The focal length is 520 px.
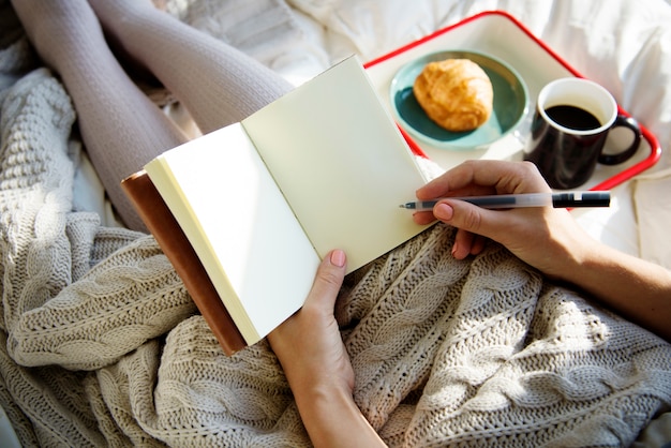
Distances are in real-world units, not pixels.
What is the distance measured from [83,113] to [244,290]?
0.50 meters

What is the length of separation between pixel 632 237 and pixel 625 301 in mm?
259

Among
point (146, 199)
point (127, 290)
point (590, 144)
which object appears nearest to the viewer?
point (146, 199)

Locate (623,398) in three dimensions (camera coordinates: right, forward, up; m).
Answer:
(0.24, 0.44, -0.15)

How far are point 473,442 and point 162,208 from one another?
336mm

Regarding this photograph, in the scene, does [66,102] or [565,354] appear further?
[66,102]

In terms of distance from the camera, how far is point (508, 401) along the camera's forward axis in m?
0.46

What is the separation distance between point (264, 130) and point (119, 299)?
238 mm

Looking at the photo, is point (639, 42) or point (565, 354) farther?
point (639, 42)

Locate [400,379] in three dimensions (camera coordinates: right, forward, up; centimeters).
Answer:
(6, 51, -15)

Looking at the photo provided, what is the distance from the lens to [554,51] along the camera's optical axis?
913 mm

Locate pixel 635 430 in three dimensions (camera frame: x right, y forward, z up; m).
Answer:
(0.25, 0.43, -0.17)

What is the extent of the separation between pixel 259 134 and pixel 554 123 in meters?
0.41

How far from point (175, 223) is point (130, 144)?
13.2 inches

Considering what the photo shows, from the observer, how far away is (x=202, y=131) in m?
0.79

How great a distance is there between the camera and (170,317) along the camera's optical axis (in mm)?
561

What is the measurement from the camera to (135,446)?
1.76 ft

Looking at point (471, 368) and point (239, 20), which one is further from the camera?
point (239, 20)

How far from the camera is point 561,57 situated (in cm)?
89

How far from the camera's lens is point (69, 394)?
597 millimetres

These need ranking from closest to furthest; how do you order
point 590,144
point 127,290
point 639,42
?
point 127,290 < point 590,144 < point 639,42

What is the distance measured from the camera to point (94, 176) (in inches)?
30.7

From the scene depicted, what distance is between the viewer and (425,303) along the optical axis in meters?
0.54
